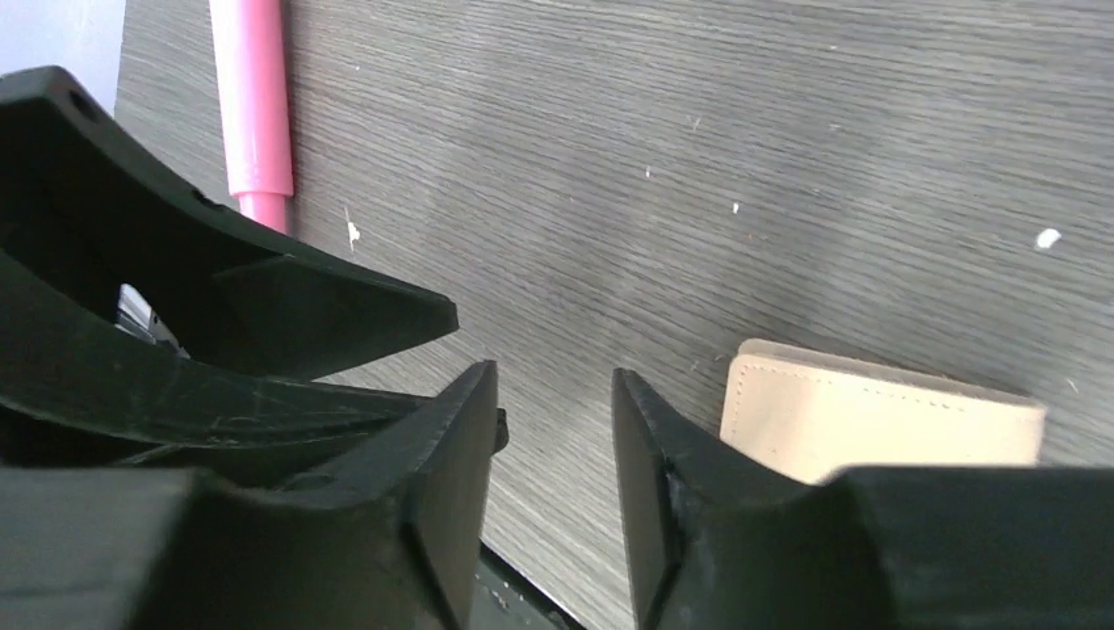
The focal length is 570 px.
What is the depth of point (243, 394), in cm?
11.0
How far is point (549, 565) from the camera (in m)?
0.235
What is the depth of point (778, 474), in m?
0.080
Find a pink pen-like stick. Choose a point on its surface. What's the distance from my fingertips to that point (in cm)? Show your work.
Where the fingertips would meet: at (548, 381), depth ≈ 14.9 cm
Pink pen-like stick: at (248, 105), depth ≈ 29.4 cm
Forward = object depth - fingertip depth = 29.4 - 14.9 = 14.5 cm
Right of the fingertips ≈ -15.9 cm
Down from the fingertips ≈ -12.7 cm
Straight-line distance = sqrt(forward^2 + right^2 + down^2) = sqrt(14.5^2 + (-15.9)^2 + (-12.7)^2) = 25.0 cm
